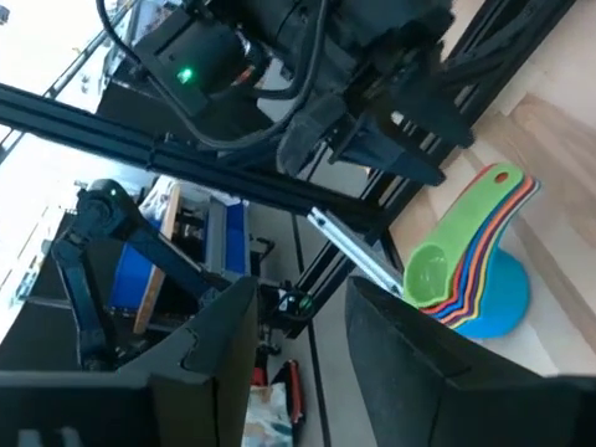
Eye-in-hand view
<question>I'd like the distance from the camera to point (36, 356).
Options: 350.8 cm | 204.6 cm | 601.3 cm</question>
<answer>204.6 cm</answer>
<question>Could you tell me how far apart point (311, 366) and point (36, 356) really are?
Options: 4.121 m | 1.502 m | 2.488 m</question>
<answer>1.502 m</answer>
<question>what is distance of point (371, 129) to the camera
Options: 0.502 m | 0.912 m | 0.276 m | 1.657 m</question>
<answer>0.276 m</answer>
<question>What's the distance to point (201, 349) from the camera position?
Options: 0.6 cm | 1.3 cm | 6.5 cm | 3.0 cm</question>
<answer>6.5 cm</answer>
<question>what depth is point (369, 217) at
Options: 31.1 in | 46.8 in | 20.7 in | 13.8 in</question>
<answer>20.7 in</answer>
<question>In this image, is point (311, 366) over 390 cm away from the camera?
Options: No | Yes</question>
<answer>No</answer>
